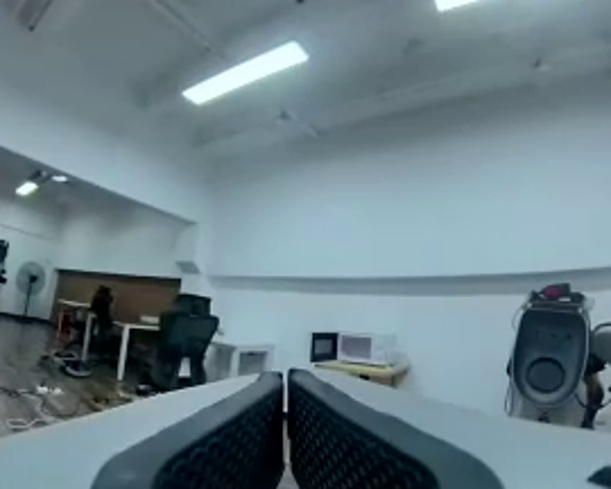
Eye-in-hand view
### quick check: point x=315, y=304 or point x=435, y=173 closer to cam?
point x=435, y=173

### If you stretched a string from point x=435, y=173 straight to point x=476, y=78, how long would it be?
about 2.9 ft

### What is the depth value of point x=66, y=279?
about 17.5 ft

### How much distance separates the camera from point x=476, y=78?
about 8.2 ft

